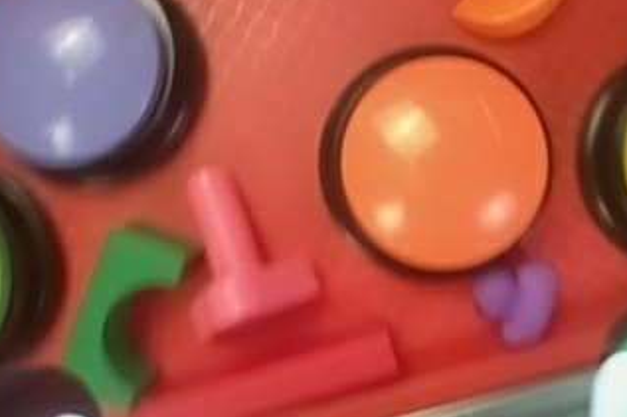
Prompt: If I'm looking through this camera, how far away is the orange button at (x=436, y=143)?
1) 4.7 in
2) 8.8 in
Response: 2

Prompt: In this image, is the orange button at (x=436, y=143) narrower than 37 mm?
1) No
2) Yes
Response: 1

